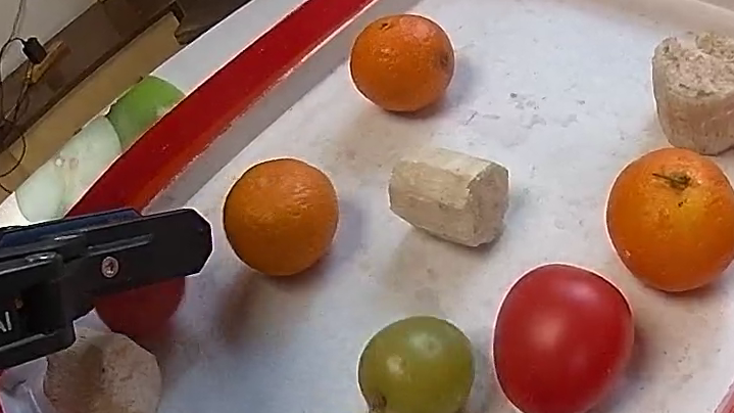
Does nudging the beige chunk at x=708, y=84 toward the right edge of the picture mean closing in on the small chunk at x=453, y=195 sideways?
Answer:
no
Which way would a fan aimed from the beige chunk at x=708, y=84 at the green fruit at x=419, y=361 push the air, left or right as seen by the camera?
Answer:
left
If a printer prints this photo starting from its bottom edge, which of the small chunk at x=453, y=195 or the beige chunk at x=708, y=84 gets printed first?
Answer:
the small chunk
